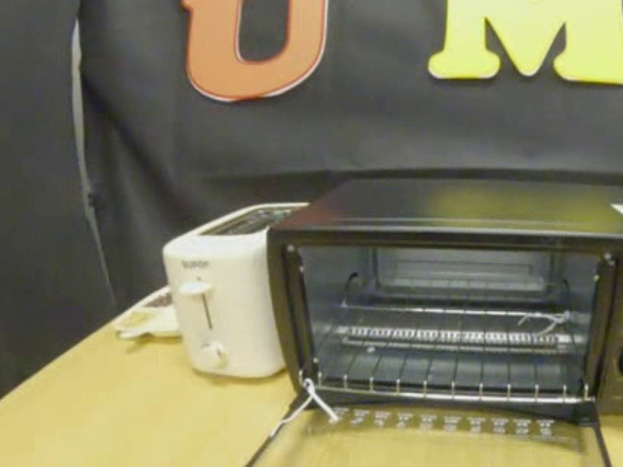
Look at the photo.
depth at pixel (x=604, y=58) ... 0.64m
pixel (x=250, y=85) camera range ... 0.82m
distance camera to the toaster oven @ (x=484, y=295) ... 0.52m
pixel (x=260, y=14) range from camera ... 0.81m
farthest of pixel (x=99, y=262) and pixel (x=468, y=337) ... pixel (x=99, y=262)
